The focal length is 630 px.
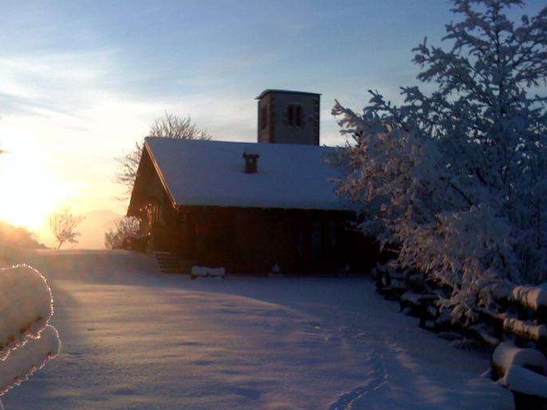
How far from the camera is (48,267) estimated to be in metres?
25.8

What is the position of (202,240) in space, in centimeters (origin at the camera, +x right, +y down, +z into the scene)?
(-289, 143, 2530)

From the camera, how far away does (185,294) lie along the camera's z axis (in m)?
16.4

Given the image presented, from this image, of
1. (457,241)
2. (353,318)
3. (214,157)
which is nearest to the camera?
(457,241)

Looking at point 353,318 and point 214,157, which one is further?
point 214,157

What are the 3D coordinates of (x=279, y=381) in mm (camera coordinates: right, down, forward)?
(66, 2096, 7436)

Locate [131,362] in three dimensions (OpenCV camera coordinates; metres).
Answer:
(-1.81, 2.00, 7.95)

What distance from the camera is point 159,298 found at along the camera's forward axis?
50.0 ft

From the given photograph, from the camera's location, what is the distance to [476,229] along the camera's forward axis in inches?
332

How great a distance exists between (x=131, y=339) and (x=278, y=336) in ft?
7.81

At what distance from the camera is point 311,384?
24.3 feet

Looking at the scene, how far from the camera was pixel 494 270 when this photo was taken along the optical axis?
8.98 metres

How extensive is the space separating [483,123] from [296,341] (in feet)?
15.3

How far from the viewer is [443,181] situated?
9484 millimetres

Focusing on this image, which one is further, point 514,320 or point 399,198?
point 399,198

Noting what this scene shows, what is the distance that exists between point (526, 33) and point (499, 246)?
3.99m

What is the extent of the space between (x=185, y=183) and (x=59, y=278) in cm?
614

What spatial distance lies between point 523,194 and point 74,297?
35.8 feet

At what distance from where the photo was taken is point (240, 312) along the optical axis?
513 inches

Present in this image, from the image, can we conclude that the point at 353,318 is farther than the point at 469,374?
Yes

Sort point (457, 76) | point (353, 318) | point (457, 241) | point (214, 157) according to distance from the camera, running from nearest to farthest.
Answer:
point (457, 241)
point (457, 76)
point (353, 318)
point (214, 157)

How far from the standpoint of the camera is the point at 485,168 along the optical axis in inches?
391

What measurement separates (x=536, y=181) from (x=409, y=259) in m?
2.49
